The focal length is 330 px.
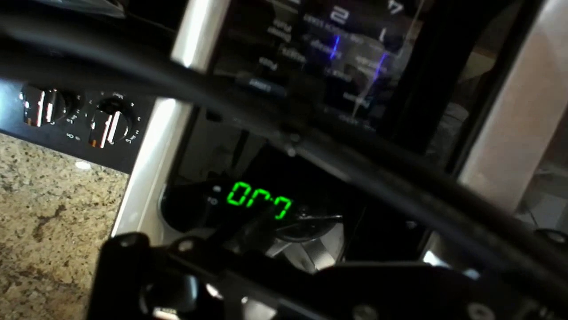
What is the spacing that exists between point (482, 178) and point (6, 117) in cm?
52.0

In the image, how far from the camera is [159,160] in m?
0.134

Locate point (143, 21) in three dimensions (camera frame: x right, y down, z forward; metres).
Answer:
(-0.140, -0.138, 0.321)

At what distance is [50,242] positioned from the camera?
1.764ft

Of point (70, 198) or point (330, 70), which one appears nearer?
point (330, 70)

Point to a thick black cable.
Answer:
(213, 95)

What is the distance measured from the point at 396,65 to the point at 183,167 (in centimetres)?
10.1

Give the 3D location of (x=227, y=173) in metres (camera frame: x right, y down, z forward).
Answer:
(-0.026, 0.005, 0.141)

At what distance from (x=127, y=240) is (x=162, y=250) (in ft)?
0.038

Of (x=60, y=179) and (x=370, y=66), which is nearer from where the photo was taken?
(x=370, y=66)

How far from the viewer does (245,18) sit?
0.427 feet

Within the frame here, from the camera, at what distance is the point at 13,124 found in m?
0.416

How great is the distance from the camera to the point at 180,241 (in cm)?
10.5

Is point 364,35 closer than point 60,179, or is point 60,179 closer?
point 364,35

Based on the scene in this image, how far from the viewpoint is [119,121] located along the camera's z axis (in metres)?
0.411

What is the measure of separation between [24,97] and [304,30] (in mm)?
412

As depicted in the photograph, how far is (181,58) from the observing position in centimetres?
12.9

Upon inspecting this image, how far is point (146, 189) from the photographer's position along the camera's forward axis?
0.443 ft
